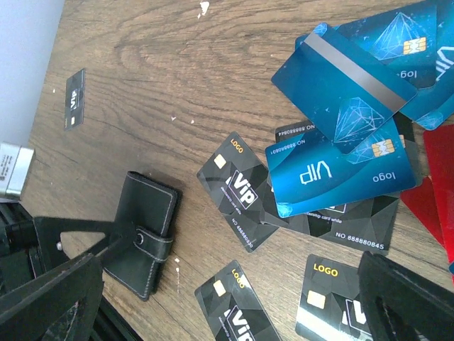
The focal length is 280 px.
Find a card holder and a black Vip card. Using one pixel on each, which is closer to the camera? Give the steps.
Card holder: at (149, 202), depth: about 26.2 cm
Black Vip card: at (235, 315), depth: about 21.1 cm
Depths: 21.1 < 26.2
Closer to the camera: black Vip card
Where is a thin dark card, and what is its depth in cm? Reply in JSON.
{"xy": [234, 175], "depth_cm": 22.7}
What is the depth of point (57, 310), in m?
0.071
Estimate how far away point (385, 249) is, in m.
0.159
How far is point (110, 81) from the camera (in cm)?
35.5
